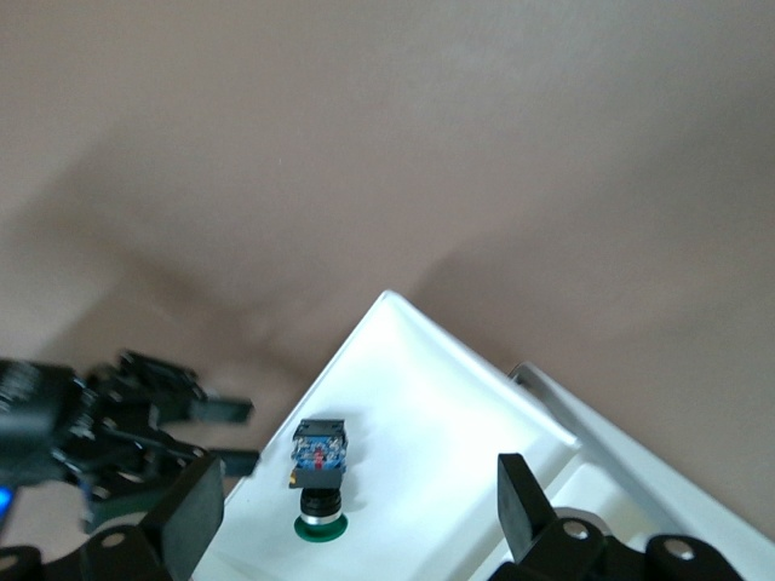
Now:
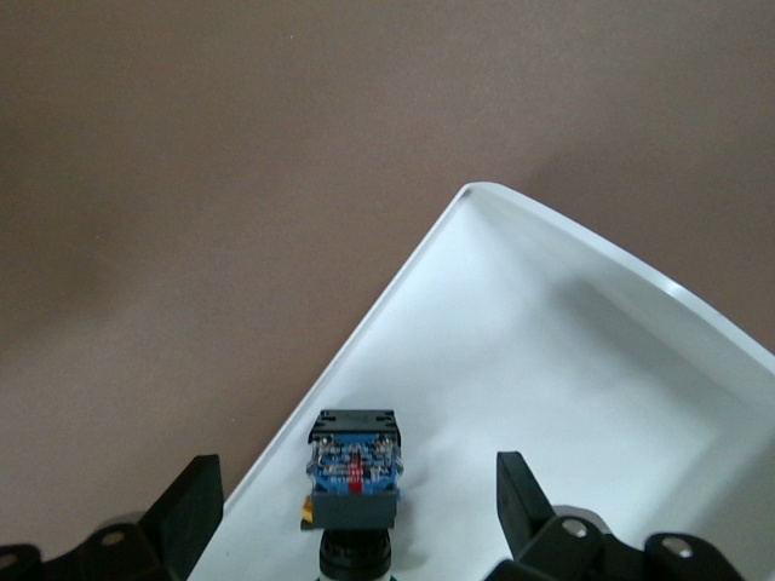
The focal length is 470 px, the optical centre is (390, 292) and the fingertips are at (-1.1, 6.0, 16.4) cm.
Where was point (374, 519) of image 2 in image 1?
[330, 483]
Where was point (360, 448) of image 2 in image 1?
[321, 444]
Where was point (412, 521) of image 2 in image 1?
[355, 483]
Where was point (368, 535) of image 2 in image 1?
[327, 491]
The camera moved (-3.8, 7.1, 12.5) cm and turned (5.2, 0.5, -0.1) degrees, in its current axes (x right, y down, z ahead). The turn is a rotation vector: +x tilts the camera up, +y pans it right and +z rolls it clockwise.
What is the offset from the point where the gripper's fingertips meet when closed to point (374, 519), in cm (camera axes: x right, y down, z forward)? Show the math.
Match in image 1: (330, 483)
Lens distortion: small
Corrected for the turn = (330, 483) rotated by (-5.2, -0.5, 0.1) degrees = (323, 535)
Disparity in x = 323 - 374 = -51 px
Pixels from centre = 323 - 390 = -67 px
Depth = (focal length * move right - pixels from centre * move ahead) / disparity = (470 * (-3.8) - (-67) * 12.5) / (-51) = (-1786 - (-837.5)) / (-51) = -948.5 / (-51) = 18.6 cm
Right of the camera = (x - centre x) * depth / focal length = (374 - 390) * 18.6 / 470 = -0.6 cm
Down from the camera = (y - centre y) * depth / focal length = (519 - 292) * 18.6 / 470 = 9.0 cm
From the fingertips = (right, down, depth) - fingertips = (-0.6, 9.0, 18.6) - (-1.1, 6.0, 16.4) = (0.5, 3.0, 2.2) cm
If I closed now, would that point be between the fingertips? no
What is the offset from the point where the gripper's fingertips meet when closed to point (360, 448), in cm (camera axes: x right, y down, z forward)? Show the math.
Match in image 1: (321, 444)
Lens distortion: small
Corrected for the turn = (321, 444) rotated by (-5.2, -0.5, 0.1) degrees = (314, 493)
Disparity in x = 314 - 360 = -46 px
Pixels from centre = 314 - 390 = -76 px
Depth = (focal length * move right - pixels from centre * move ahead) / disparity = (470 * (-3.8) - (-76) * 12.5) / (-46) = (-1786 - (-950)) / (-46) = -836 / (-46) = 18.2 cm
Right of the camera = (x - centre x) * depth / focal length = (360 - 390) * 18.2 / 470 = -1.2 cm
Down from the camera = (y - centre y) * depth / focal length = (448 - 292) * 18.2 / 470 = 6.0 cm
From the fingertips = (right, down, depth) - fingertips = (-1.2, 6.0, 18.2) - (-1.1, 6.0, 16.4) = (-0.1, 0.0, 1.8) cm
If I closed now, would that point be between the fingertips? no
